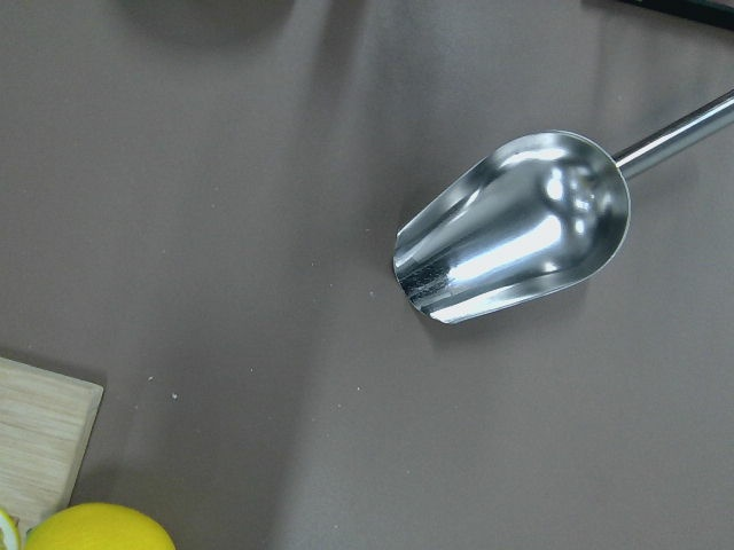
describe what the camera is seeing A shiny metal scoop lies on a grey-brown surface, with a yellow rounded object and part of a light wooden board at the lower left and a dark item at the top right edge.
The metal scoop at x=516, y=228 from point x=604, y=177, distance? 6.0 cm
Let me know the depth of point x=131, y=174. 35.9 cm
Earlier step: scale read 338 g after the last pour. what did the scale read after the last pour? It read 338 g.
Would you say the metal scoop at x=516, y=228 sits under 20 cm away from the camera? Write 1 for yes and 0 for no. 0
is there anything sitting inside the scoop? No, the scoop is empty and only shows reflections.
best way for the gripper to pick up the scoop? Close the jaws across its thin straight handle and keep a firm grip, since the smooth metal could slip or rotate.
